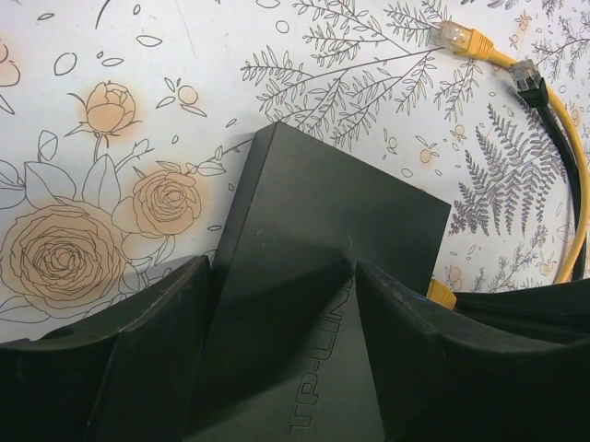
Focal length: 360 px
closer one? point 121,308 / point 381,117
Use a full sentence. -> The nearer to the camera, of point 121,308 and point 381,117, is point 121,308.
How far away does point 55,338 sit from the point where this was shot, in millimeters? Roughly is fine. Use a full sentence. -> The distance from the camera to point 55,338 is 69 mm.
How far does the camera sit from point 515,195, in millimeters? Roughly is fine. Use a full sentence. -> The distance between the camera and point 515,195 comes out to 257 mm.
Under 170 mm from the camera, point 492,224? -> No
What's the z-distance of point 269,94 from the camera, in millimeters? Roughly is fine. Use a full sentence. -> In this image, the depth of point 269,94 is roughly 162 mm.
